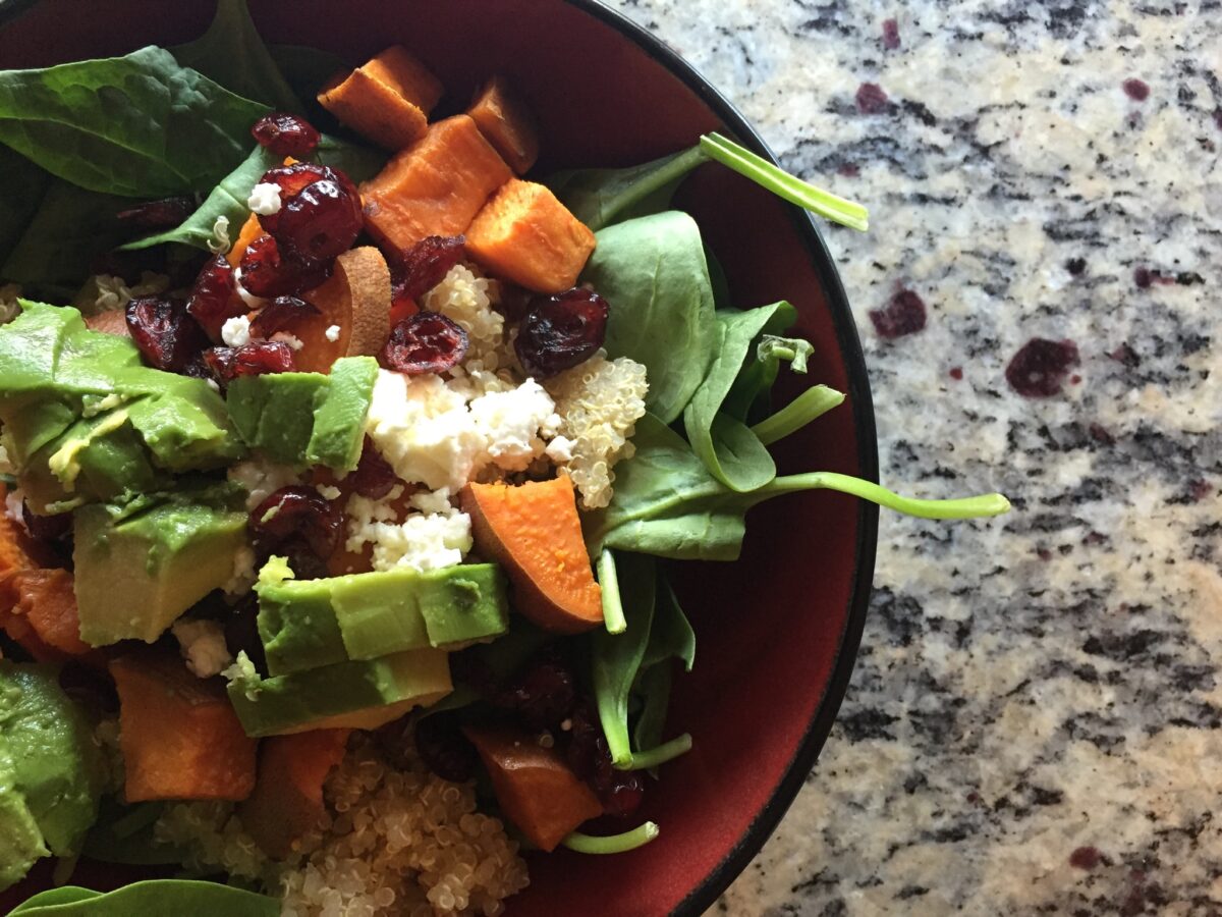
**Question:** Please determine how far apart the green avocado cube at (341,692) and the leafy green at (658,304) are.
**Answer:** About 8.1 cm

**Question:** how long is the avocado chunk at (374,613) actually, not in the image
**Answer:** About 3.6 cm

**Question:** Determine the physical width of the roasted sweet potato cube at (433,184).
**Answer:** About 1.6 cm

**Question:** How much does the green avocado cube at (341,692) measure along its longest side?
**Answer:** About 3.2 cm

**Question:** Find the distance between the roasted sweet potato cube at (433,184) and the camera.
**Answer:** About 25.1 cm

